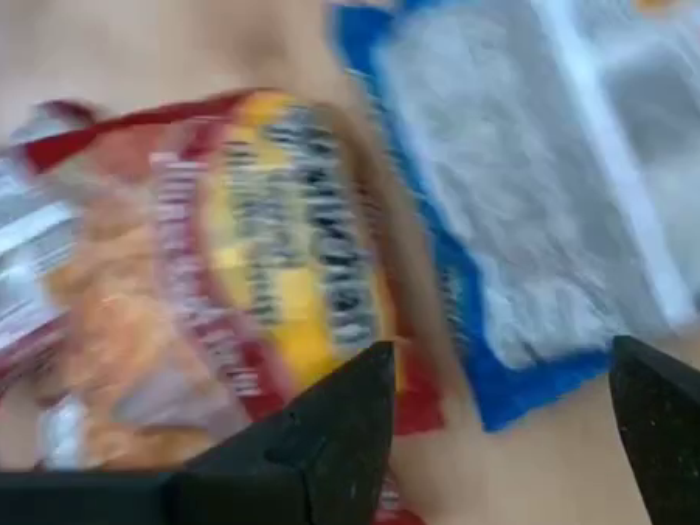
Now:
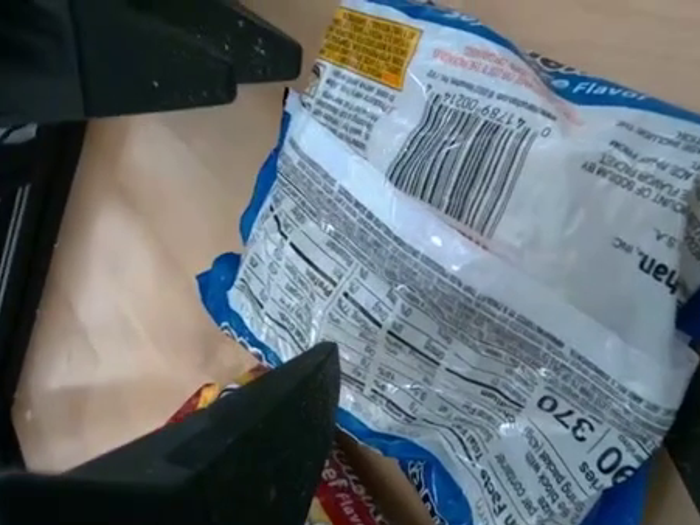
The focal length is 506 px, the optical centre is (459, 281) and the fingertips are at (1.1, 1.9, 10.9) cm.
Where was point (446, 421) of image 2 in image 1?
[505, 252]
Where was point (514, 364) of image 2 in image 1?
[591, 250]
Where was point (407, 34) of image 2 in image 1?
out of view
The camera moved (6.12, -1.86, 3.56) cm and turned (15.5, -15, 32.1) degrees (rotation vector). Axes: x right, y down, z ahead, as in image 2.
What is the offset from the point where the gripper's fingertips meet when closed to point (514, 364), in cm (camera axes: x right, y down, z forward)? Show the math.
Same point in image 1: (591, 250)
Lens distortion: small
Without the rotation = (591, 250) rotated by (-15.5, 15, -32.1) degrees = (737, 273)
Shift in x = 737 - 514 = 223 px
Pixels from centre = 737 - 459 = 278 px
Depth = (focal length · move right - pixels from centre · move ahead) / shift = (506 · 6.12 - 278 · 3.56) / 223 = (3096.72 - 989.68) / 223 = 2107.04 / 223 = 9.4 cm
Right of the camera = (x - centre x) · depth / focal length = (514 - 459) · 9.4 / 506 = 1.0 cm
Down from the camera = (y - centre y) · depth / focal length = (364 - 281) · 9.4 / 506 = 1.5 cm
From the fingertips = (right, down, depth) - fingertips = (1.0, 1.5, 9.4) - (1.1, 1.9, 10.9) = (-0.1, -0.4, -1.5) cm
Is that point where the fingertips would close? yes
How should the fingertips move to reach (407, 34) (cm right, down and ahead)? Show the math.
Same point in image 1: out of view, so can't triangulate
Estimated depth ≈ 10.5 cm
Right of the camera = (x - centre x) · depth / focal length = (407 - 459) · 10.5 / 506 = -1.1 cm
Down from the camera = (y - centre y) · depth / focal length = (34 - 281) · 10.5 / 506 = -5.1 cm
From the fingertips = (right, down, depth) - fingertips = (-1.1, -5.1, 10.5) - (1.1, 1.9, 10.9) = (-2.2, -7.0, -0.4) cm
Is that point where the fingertips would close? no
